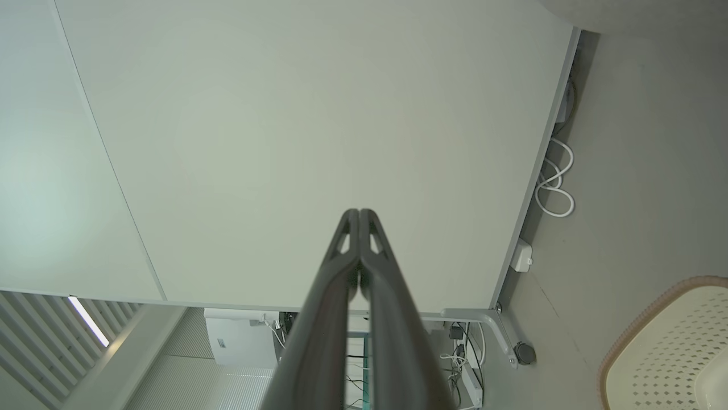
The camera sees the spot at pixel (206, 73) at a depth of 63.3 centimetres.
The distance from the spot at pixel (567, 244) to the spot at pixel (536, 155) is 24.5 centimetres.
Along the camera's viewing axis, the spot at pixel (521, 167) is 73.1 centimetres out.
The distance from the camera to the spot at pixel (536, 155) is 71.4 centimetres.
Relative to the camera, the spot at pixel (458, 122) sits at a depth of 67.9 centimetres.
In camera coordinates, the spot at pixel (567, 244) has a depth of 70.5 centimetres.
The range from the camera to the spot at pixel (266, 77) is 63.9 centimetres.
